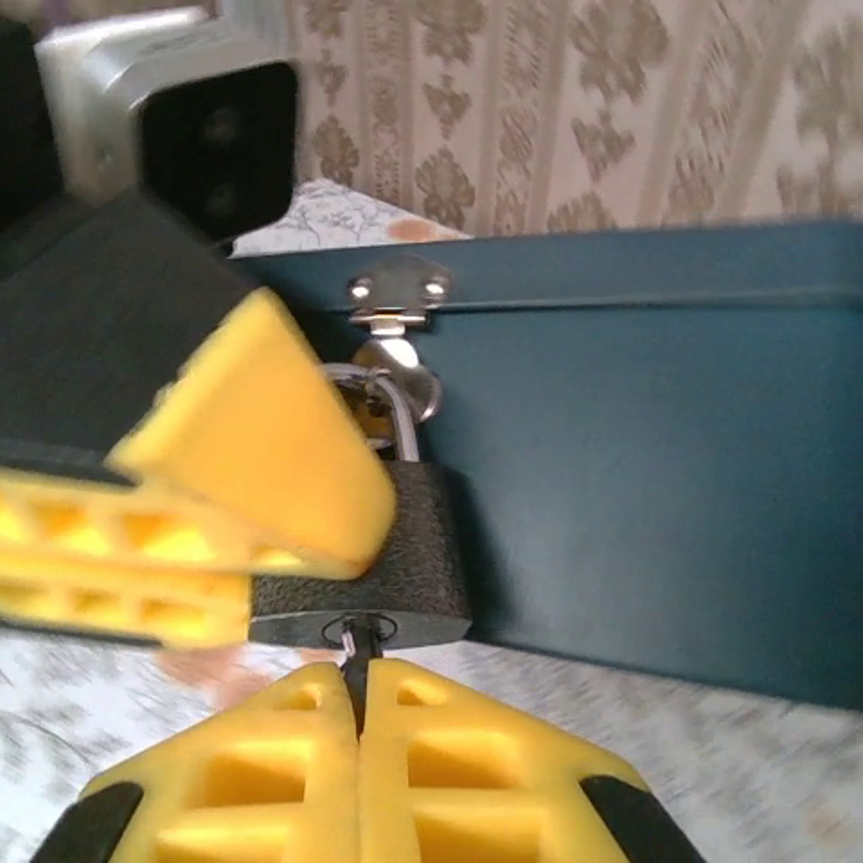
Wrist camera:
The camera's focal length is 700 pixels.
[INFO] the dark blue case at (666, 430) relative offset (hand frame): 5.0 cm right, 2.4 cm up, 3.2 cm forward
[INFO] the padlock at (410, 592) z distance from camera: 10.0 cm
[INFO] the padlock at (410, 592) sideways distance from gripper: 0.7 cm right
